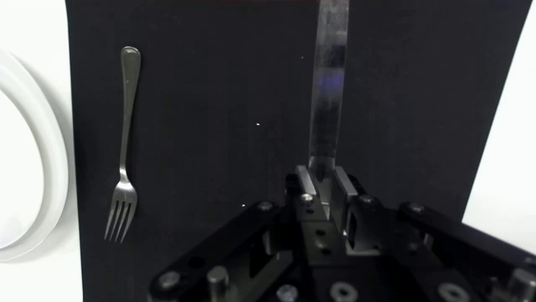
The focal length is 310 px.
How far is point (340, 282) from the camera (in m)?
0.077
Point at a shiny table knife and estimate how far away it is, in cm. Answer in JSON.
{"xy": [329, 96], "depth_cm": 15.6}
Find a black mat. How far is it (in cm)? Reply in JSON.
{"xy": [217, 126], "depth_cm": 28.1}
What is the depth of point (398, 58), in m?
0.251
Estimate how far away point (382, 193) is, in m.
0.281
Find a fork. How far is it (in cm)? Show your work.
Location: (124, 194)
Edge pixels: (118, 243), (135, 48)
Apparent size = √((135 - 118)² + (243 - 48)²) = 196 px
Actual size ≈ 19.9 cm
Depth = focal length · actual size / apparent size = 310 · 19.9 / 196 = 31.5 cm
